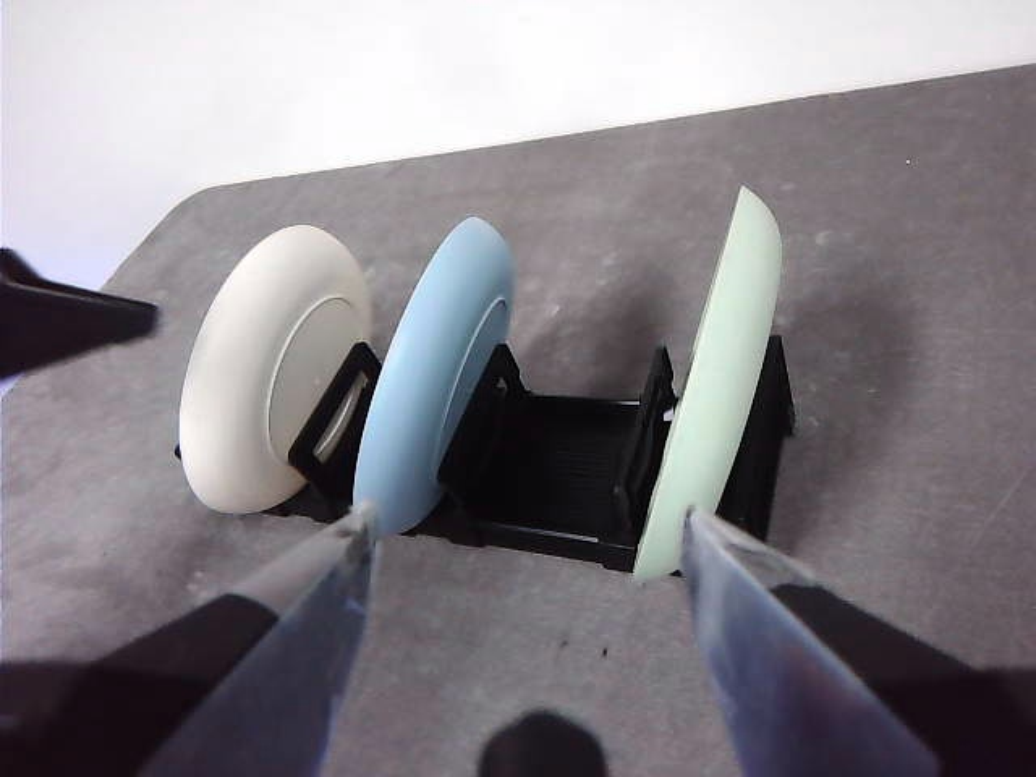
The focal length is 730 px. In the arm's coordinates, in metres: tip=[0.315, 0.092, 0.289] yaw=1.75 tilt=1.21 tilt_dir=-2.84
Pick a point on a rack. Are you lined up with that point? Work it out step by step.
Rack: pixel (557, 471)
Going straight down, the gripper lands: below the picture
Offset right in the picture ≈ -0.059 m
Offset up in the picture ≈ 0.235 m
Picture right, in the arm's axes = (cos(yaw), sin(yaw)) = (cos(1.75), sin(1.75)) = (-0.178, 0.984)
Picture up, in the arm's axes = (-sin(yaw), cos(yaw)) = (-0.984, -0.178)
Move = offset right · picture right + offset up · picture up = -0.059 · (-0.178, 0.984) + 0.235 · (-0.984, -0.178) = (-0.221, -0.100) m
New position = tip + move = (0.315, 0.092) + (-0.221, -0.100) = (0.094, -0.008) m
Length of the move = √((-0.221)² + (-0.100)²) = 0.243 m
Lined up (within 0.02 m)? 0.243 ≥ 0.02, so no
